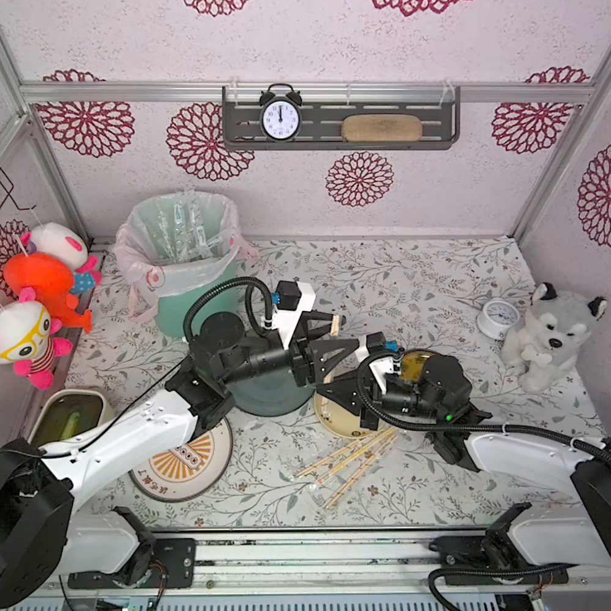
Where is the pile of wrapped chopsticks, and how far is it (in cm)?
(329, 475), 84.5 cm
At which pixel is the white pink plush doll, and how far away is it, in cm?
(86, 268), 103.0 cm
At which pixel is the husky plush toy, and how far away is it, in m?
(545, 345), 0.856 m
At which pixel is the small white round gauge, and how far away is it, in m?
(497, 316), 1.031 m
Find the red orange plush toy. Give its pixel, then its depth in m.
(62, 302), 0.982 m
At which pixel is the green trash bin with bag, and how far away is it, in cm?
(171, 240), 94.4 cm
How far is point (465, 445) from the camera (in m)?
0.636
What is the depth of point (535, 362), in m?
0.916
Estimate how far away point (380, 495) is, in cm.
82.8
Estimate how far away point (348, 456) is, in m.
0.873
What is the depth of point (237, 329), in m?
0.579
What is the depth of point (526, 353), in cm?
92.8
